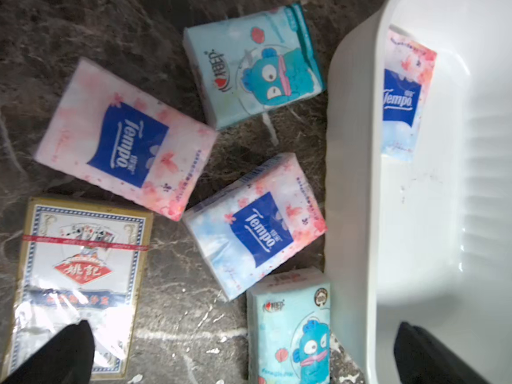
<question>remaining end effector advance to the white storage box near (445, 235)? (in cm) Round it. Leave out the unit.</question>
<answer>14</answer>
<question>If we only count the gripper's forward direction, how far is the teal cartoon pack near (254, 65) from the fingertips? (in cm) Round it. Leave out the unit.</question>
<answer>11</answer>
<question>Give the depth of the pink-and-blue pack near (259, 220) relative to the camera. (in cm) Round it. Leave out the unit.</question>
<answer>17</answer>
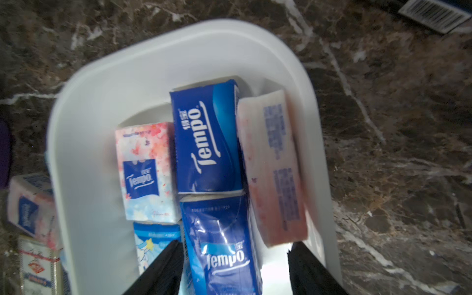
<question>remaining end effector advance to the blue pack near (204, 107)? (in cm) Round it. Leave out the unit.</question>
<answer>5</answer>
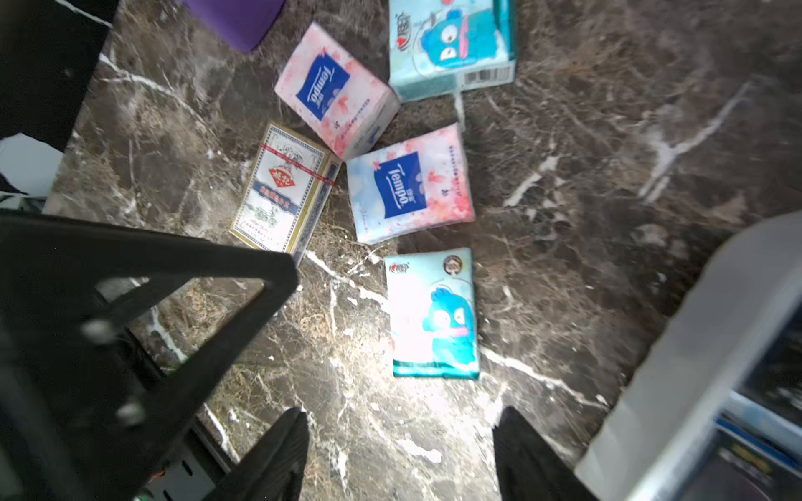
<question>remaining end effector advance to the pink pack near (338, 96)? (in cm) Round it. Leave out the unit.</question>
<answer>14</answer>
